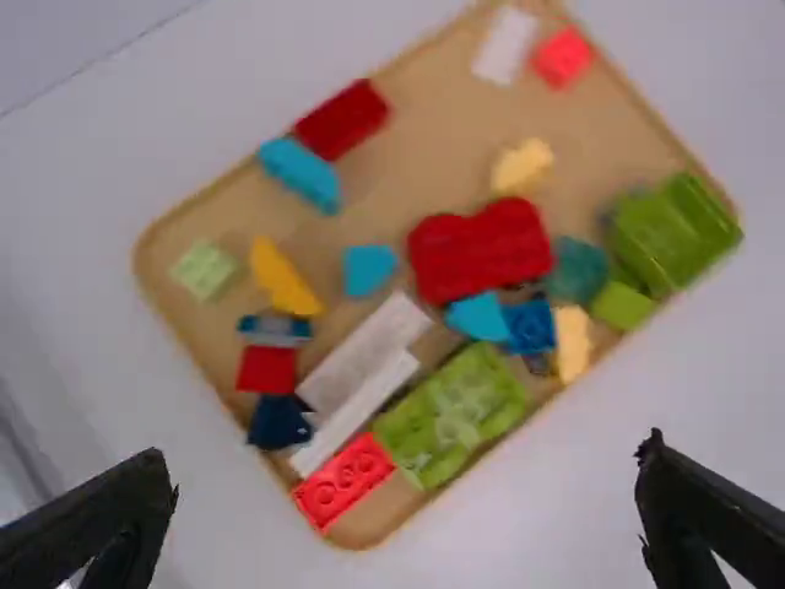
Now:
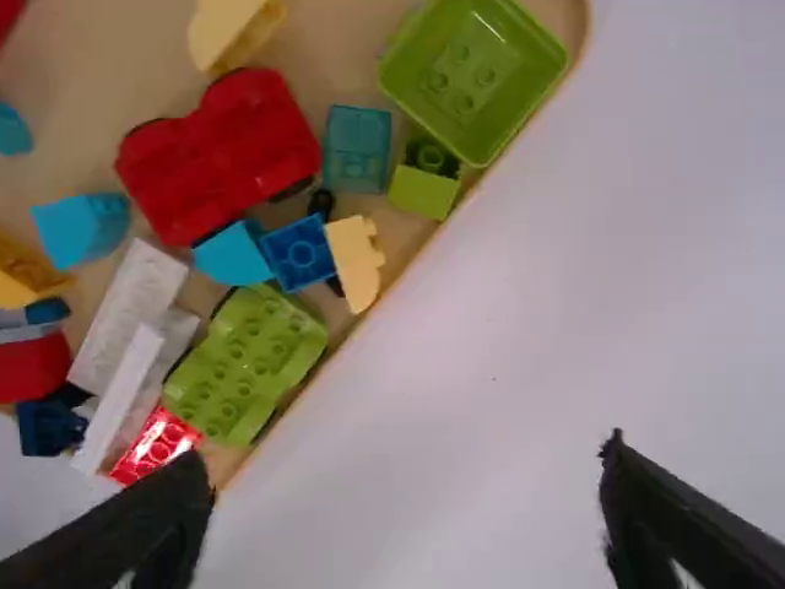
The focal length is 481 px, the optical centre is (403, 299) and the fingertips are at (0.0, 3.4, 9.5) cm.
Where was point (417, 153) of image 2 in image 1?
[623, 278]
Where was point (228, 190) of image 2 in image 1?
[489, 269]
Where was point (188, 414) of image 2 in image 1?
[396, 443]
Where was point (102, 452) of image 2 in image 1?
[323, 456]
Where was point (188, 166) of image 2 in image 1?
[461, 248]
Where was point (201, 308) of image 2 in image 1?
[424, 358]
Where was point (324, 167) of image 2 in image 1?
[549, 274]
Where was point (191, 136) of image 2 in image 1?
[469, 230]
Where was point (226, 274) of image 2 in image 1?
[477, 326]
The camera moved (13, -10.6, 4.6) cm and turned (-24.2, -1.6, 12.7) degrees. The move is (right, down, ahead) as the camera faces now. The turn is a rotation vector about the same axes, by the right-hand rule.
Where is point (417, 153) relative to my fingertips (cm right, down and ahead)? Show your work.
Match in image 1: (623, 278)
Lens distortion: small
Corrected for the turn = (623, 278) rotated by (24.2, 1.6, -12.7) degrees = (636, -4)
Shift in x = 636 - 417 = 219 px
Pixels from centre = 636 - 403 = 233 px
Depth = (focal length * move right - pixels from centre * move ahead) / shift = (481 * 13 - 233 * 4.6) / 219 = (6253 - 1071.8) / 219 = 5181.2 / 219 = 23.7 cm
Right of the camera = (x - centre x) * depth / focal length = (417 - 403) * 23.7 / 481 = 0.7 cm
Down from the camera = (y - centre y) * depth / focal length = (153 - 299) * 23.7 / 481 = -7.2 cm
From the fingertips = (right, down, depth) - fingertips = (0.7, -7.2, 23.7) - (0.0, 3.4, 9.5) = (0.7, -10.6, 14.2) cm
Is that point where the fingertips would close? no
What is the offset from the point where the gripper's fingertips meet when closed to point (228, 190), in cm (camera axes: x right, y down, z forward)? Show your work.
Match in image 1: (489, 269)
Lens distortion: small
Corrected for the turn = (489, 269) rotated by (24.2, 1.6, -12.7) degrees = (481, 23)
Shift in x = 481 - 228 = 253 px
Pixels from centre = 481 - 403 = 78 px
Depth = (focal length * move right - pixels from centre * move ahead) / shift = (481 * 13 - 78 * 4.6) / 253 = (6253 - 358.8) / 253 = 5894.2 / 253 = 23.3 cm
Right of the camera = (x - centre x) * depth / focal length = (228 - 403) * 23.3 / 481 = -8.5 cm
Down from the camera = (y - centre y) * depth / focal length = (190 - 299) * 23.3 / 481 = -5.3 cm
From the fingertips = (right, down, depth) - fingertips = (-8.5, -5.3, 23.3) - (0.0, 3.4, 9.5) = (-8.5, -8.7, 13.8) cm
Is that point where the fingertips would close? no
